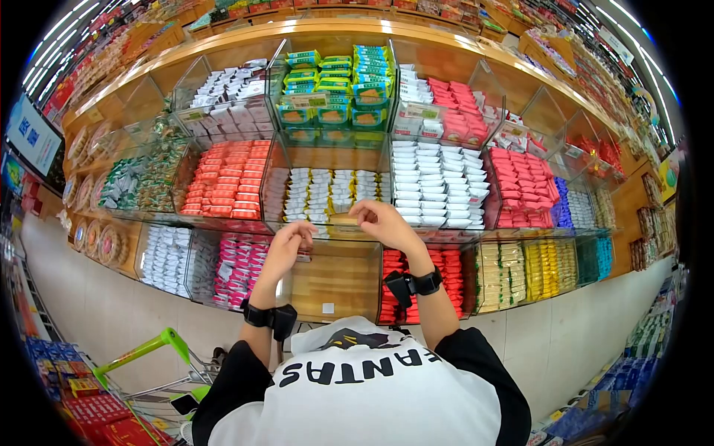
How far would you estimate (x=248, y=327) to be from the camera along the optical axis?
334 millimetres

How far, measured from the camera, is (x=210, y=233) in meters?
0.713

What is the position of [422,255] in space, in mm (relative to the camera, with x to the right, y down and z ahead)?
(123, 69, 349)

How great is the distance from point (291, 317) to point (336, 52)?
684 mm

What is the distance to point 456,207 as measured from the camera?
1.662ft

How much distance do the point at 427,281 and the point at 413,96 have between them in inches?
17.53

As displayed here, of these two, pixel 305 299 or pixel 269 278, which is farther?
pixel 305 299

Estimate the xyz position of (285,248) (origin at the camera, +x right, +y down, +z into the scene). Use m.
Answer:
(-0.097, 0.058, 0.358)

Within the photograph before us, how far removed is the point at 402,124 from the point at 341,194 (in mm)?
277

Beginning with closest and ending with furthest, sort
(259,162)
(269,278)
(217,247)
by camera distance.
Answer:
1. (269,278)
2. (259,162)
3. (217,247)

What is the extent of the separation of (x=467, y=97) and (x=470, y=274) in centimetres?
55.7

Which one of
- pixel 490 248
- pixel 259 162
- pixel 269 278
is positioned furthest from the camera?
pixel 490 248

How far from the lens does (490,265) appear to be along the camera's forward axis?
0.612 meters

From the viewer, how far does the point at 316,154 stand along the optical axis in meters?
0.739

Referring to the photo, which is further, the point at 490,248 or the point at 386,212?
the point at 490,248

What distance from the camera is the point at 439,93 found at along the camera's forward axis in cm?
57.7

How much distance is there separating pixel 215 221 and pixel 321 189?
1.092 ft

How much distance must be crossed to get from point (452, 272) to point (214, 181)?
74.8 centimetres

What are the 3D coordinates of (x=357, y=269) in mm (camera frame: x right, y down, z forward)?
(44, 211, 822)

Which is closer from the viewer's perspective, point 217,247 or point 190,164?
point 190,164

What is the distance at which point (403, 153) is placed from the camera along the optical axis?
1.836ft

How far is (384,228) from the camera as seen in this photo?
0.361m

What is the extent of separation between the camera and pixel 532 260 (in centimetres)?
65.2
